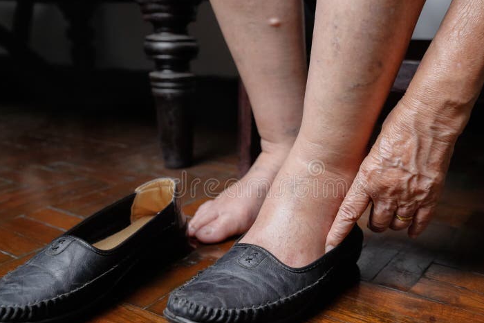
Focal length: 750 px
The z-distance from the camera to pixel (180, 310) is 70.8 cm.
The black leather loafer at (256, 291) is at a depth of 74.2 cm.
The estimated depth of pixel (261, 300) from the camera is 73.8 cm.
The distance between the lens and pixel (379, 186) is 77.8 cm.
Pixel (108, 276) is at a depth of 78.2 cm.
